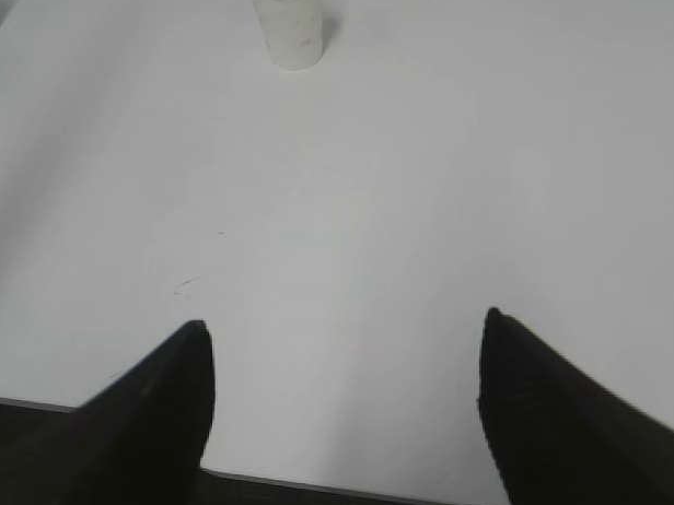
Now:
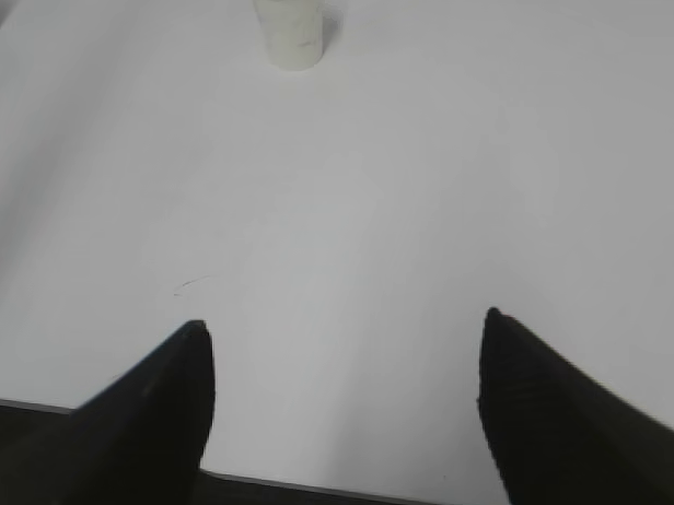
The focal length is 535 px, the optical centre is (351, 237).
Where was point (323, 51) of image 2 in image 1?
[323, 51]
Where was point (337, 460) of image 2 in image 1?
[337, 459]
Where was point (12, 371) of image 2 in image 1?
[13, 369]
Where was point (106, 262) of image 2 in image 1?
[106, 261]
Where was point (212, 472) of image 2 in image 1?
[213, 471]
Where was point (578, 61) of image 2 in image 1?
[577, 61]
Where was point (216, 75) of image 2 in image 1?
[216, 75]
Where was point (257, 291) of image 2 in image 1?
[257, 290]
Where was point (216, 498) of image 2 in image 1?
[216, 497]
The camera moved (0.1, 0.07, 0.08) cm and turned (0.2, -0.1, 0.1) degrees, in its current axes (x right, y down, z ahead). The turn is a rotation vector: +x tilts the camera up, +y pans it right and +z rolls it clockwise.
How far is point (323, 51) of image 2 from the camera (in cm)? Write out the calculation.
Same point in image 1: (323, 51)
Lens distortion: small
With the camera's turn undone = (323, 51) rotated by (-0.2, 0.1, -0.1) degrees = (324, 53)
Shift in y = 53 - 51 = 2 px, too small to triangulate
Depth by eye ≈ 53.7 cm
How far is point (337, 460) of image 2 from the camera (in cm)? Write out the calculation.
Same point in image 1: (337, 459)
Lens distortion: small
With the camera's turn undone = (337, 459) rotated by (-0.2, 0.1, -0.1) degrees = (338, 461)
Shift in x = 338 - 337 = 1 px, too small to triangulate
Depth by eye ≈ 31.7 cm
